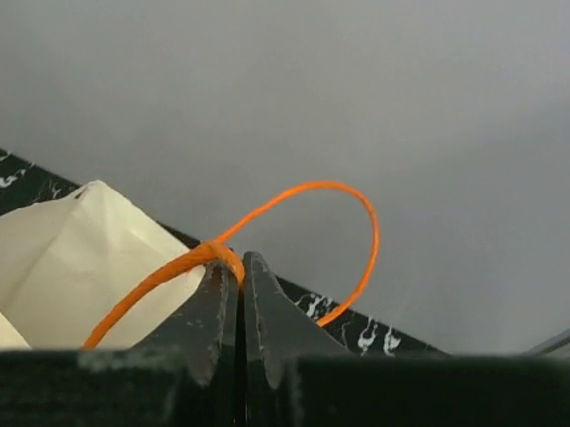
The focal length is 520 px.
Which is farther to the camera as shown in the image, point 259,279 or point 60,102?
point 60,102

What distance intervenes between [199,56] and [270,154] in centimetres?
13.9

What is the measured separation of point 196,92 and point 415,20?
0.789ft

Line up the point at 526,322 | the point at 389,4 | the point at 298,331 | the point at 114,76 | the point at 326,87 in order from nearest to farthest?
the point at 298,331, the point at 389,4, the point at 326,87, the point at 114,76, the point at 526,322

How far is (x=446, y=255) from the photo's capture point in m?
0.654

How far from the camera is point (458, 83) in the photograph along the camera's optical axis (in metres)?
0.480

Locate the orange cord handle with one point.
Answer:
(327, 214)

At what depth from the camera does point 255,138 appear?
1.939 feet

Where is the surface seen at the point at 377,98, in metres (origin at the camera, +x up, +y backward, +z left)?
(0.113, -0.513, -0.089)

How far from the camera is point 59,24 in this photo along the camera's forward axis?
0.537 metres

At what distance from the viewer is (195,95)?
565 mm

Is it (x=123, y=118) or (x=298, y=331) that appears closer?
(x=298, y=331)

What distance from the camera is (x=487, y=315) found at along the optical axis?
0.720m

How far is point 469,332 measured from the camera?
76.0 centimetres

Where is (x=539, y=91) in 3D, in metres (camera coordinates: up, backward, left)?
(0.107, -0.467, -0.222)

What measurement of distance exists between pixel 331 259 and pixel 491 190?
23.5cm

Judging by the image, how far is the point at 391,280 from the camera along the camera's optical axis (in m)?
0.719

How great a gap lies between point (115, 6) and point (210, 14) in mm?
102
